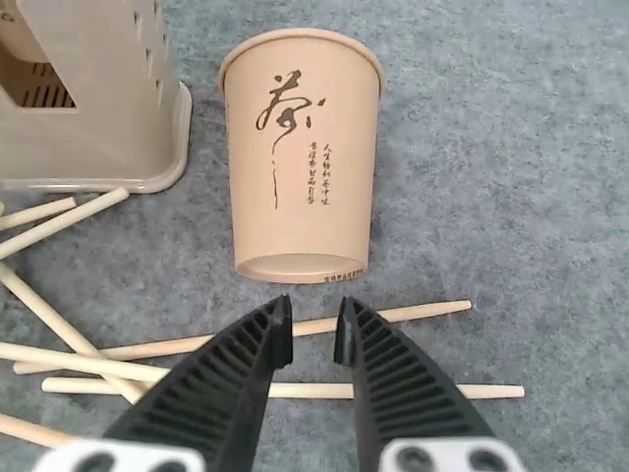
Input: Find the depth of pixel (x=453, y=149). Roughly is fine. Reply in plain English.
Output: That's 23 centimeters.
Input: Find the depth of pixel (x=406, y=394). Roughly is fine. Reply in plain English.
Output: That's 9 centimeters.
Input: Find the depth of pixel (x=560, y=30). Roughly is fine. Reply in plain English.
Output: That's 28 centimeters.
Input: Find the depth of pixel (x=595, y=412). Roughly is fine. Reply in plain English.
Output: That's 18 centimeters.
Input: Find the depth of pixel (x=210, y=155). Roughly is fine. Reply in plain English.
Output: That's 22 centimeters.
Input: Find the depth of pixel (x=516, y=126). Roughly is fine. Reply in plain English.
Output: That's 24 centimeters.
